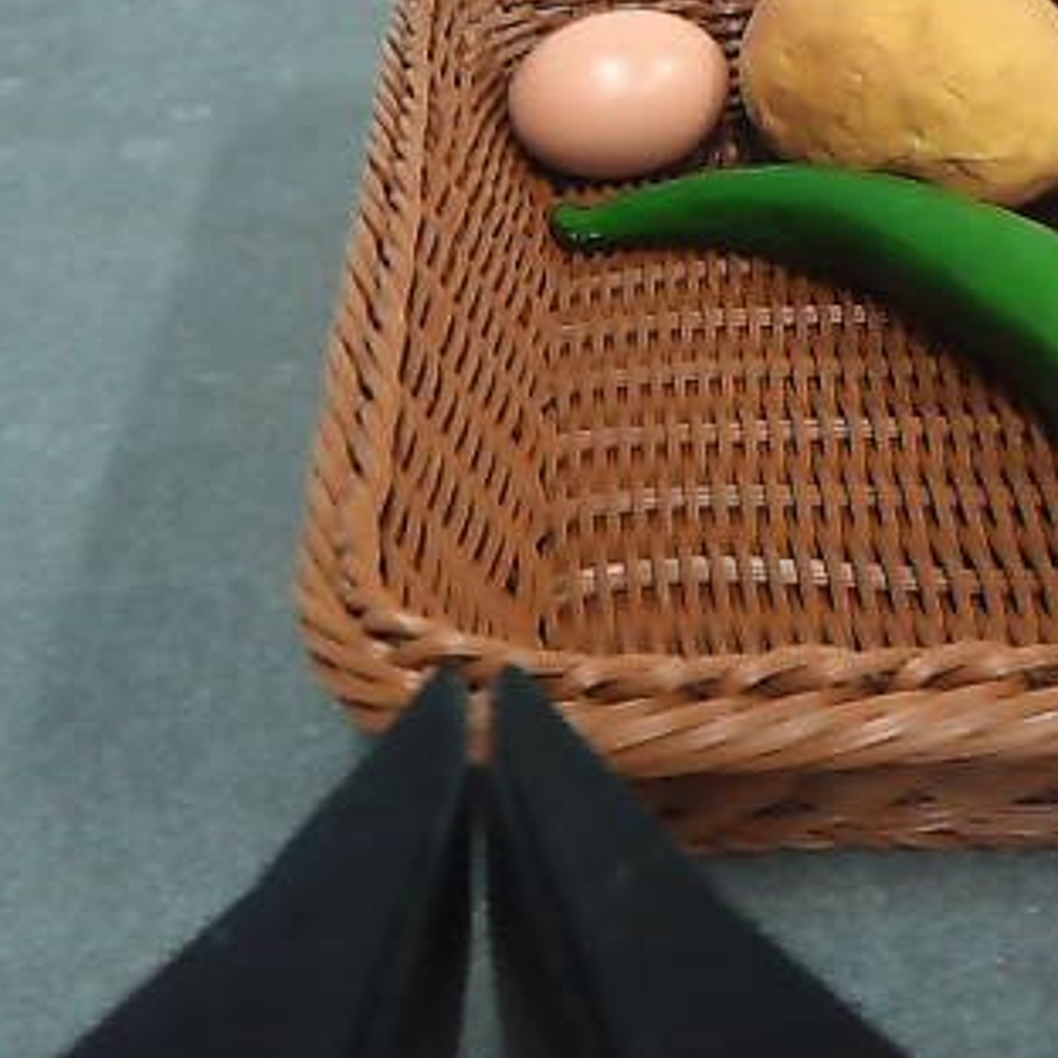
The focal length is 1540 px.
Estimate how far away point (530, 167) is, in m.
0.407
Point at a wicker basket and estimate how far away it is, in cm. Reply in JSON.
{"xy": [490, 381], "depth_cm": 31.1}
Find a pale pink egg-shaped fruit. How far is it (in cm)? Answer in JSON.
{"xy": [615, 93], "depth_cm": 39.2}
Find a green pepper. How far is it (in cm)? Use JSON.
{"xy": [964, 286], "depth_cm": 31.7}
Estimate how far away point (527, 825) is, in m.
0.095
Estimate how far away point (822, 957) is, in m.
0.231
